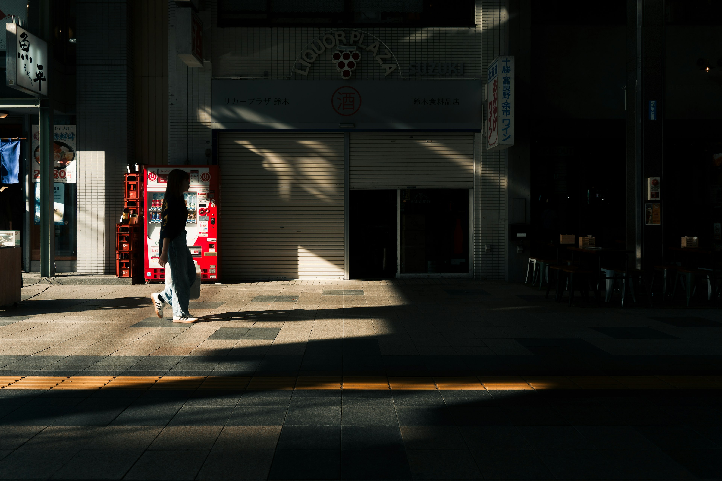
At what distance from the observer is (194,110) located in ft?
40.1

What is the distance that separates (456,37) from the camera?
12266 mm

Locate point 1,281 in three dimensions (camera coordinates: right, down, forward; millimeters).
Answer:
(-5450, 617, 7836)

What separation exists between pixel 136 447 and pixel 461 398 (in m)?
2.39

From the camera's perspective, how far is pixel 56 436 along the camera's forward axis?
334 cm

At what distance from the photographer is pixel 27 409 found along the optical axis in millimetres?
3822

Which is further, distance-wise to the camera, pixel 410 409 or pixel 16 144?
pixel 16 144

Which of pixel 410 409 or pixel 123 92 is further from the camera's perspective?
pixel 123 92

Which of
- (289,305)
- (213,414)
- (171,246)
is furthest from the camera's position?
(289,305)

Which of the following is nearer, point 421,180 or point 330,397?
point 330,397

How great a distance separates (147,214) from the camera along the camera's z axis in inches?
444

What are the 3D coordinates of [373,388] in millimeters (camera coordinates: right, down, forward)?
(106, 1254, 4383)

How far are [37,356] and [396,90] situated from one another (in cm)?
928

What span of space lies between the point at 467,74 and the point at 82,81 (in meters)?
9.03

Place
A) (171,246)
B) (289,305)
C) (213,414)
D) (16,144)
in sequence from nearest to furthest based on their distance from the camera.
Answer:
(213,414), (171,246), (289,305), (16,144)

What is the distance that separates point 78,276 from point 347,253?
6202mm

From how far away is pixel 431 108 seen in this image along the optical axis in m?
12.2

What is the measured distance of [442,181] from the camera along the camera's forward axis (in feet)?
40.8

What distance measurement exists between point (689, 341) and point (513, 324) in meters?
2.06

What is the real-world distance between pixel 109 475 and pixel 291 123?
10143 millimetres

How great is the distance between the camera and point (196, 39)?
37.2ft

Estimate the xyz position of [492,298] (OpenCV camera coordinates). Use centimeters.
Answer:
(246, 108, 967)

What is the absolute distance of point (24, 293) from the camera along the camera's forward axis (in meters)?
9.79
